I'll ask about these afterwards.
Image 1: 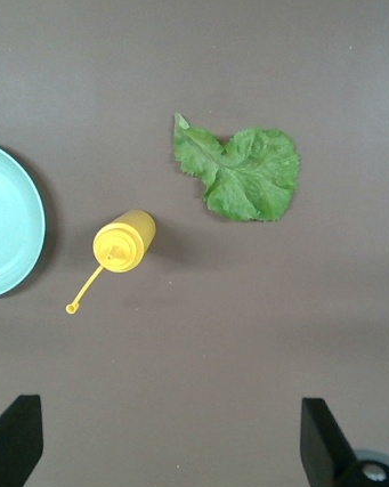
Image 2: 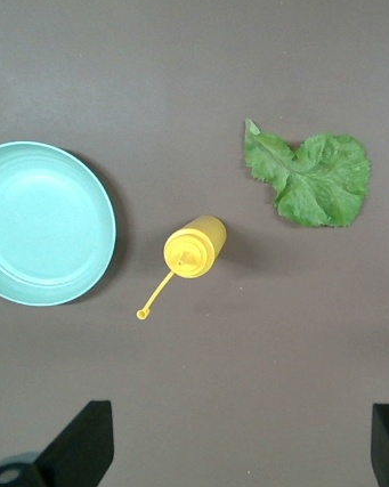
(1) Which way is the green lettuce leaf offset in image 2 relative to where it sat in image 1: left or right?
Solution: Right
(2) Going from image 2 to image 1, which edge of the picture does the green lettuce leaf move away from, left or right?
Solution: Right
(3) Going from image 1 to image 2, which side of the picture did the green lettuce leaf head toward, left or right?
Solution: Right
